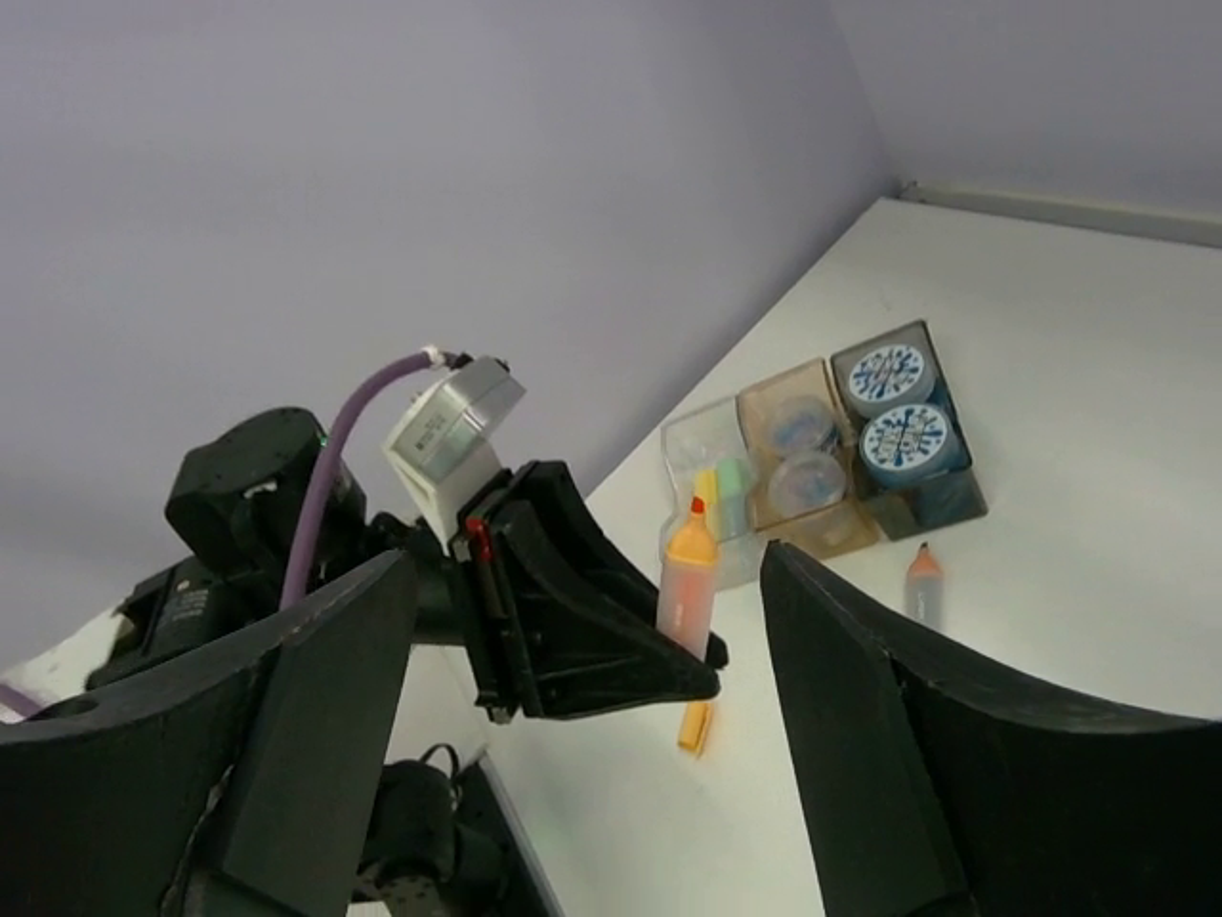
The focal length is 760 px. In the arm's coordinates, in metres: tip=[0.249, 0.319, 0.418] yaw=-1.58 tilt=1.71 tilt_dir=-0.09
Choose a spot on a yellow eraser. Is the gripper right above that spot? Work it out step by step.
Yellow eraser: pixel (697, 717)
Spot straight below the gripper: below the picture
Gap right in the picture: about -0.155 m
Gap up in the picture: about 0.200 m
Picture right, in the arm's axes = (cos(yaw), sin(yaw)) = (cos(-1.58), sin(-1.58)) = (-0.009, -1.000)
Picture up, in the arm's axes = (-sin(yaw), cos(yaw)) = (1.000, -0.009)
Move = gap right * picture right + gap up * picture up = -0.155 * (-0.009, -1.000) + 0.200 * (1.000, -0.009) = (0.201, 0.153) m
New position = tip + move = (0.249, 0.319) + (0.201, 0.153) = (0.450, 0.472) m
Distance to move = sqrt(0.201^2 + 0.153^2) = 0.253 m
Lined up (within 0.02 m)? 0.253 >= 0.02, so no
